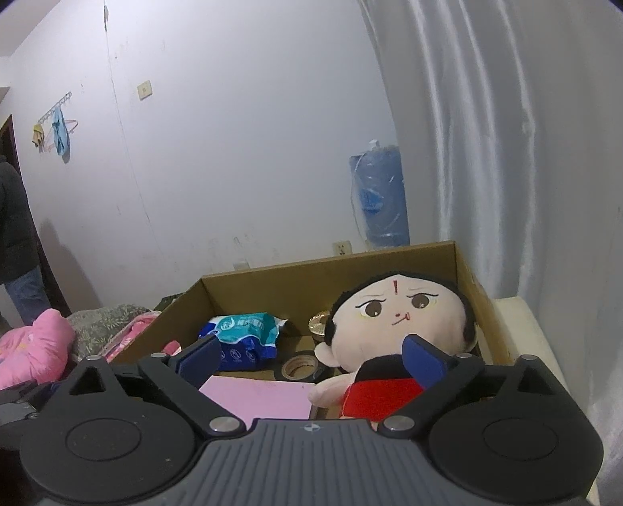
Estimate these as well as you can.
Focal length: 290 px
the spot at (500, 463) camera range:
0.037 meters
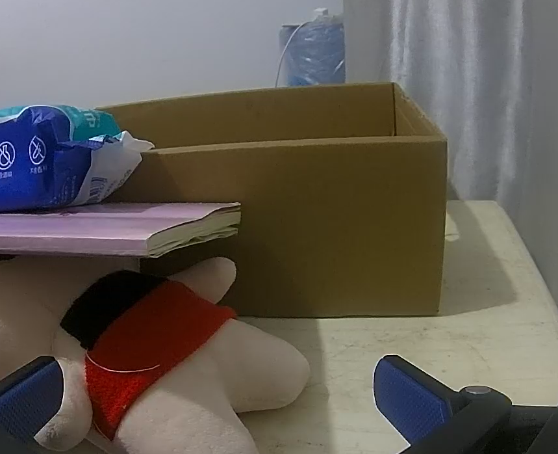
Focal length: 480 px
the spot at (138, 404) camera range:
0.170 meters
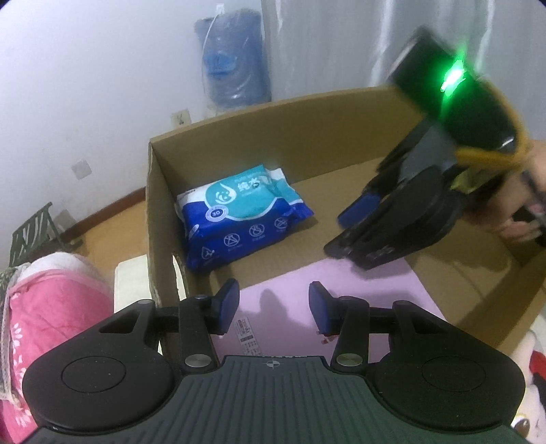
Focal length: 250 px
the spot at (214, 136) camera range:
0.212 meters
